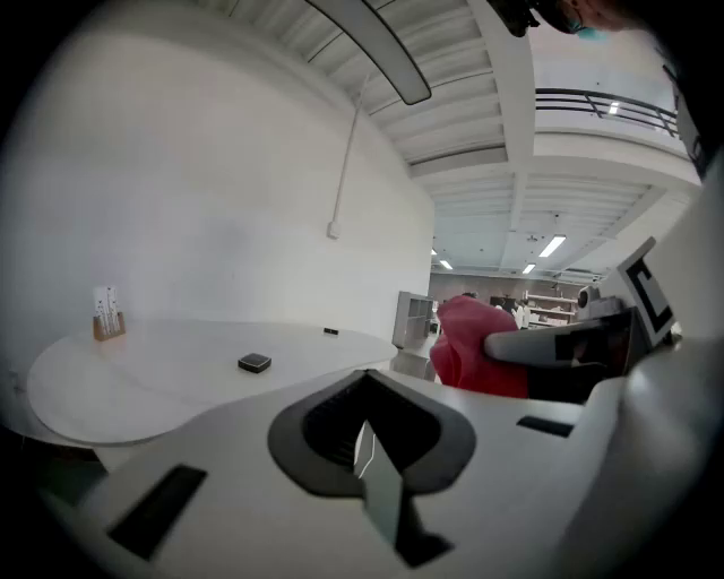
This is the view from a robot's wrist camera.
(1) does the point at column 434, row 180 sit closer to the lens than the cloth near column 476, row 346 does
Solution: No
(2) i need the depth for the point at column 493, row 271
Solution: 404.2 centimeters
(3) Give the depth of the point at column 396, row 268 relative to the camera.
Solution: 164.1 centimeters
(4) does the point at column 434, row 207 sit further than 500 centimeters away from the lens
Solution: No
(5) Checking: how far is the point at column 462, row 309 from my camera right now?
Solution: 18.0 centimeters
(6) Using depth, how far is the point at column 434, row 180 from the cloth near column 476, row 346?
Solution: 240.4 centimeters
